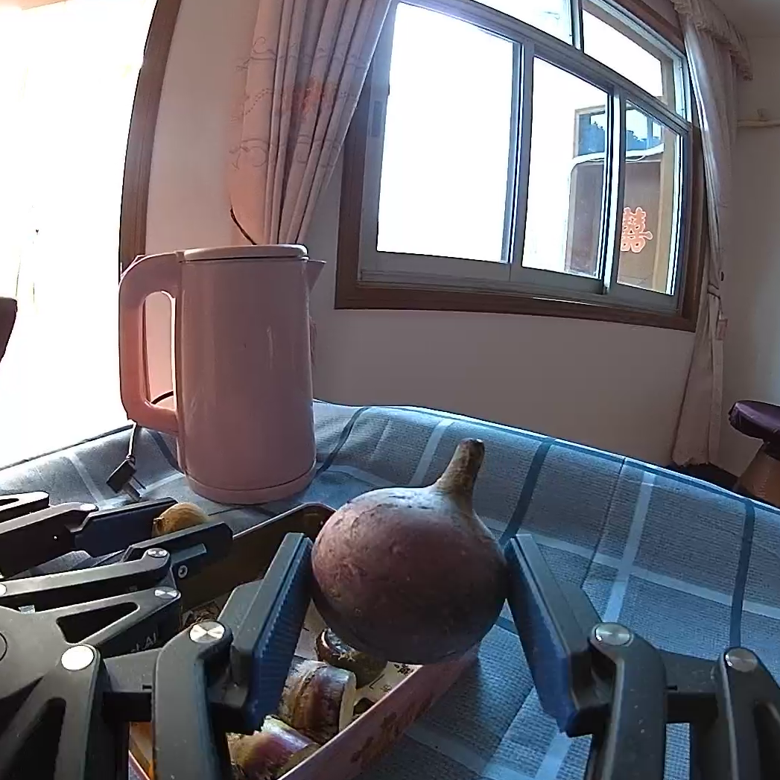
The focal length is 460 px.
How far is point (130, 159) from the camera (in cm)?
77.9
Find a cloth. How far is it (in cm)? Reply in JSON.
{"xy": [705, 570], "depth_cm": 29.9}
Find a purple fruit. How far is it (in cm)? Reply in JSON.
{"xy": [407, 563], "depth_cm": 9.3}
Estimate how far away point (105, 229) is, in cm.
85.5
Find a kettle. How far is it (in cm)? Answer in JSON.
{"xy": [241, 422], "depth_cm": 38.1}
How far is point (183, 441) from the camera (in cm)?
39.7
